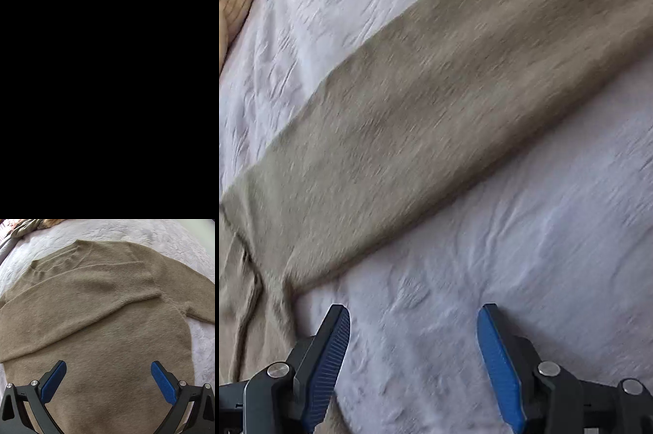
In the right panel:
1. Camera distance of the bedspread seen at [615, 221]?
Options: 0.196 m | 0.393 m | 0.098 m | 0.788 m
0.098 m
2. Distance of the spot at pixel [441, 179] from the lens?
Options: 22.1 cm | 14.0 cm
14.0 cm
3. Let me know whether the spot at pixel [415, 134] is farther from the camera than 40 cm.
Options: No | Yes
No
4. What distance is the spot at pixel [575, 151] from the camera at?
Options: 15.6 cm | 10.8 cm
10.8 cm
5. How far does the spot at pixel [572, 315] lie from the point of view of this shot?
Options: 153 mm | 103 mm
103 mm
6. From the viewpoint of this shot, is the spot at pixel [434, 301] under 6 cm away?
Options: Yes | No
No
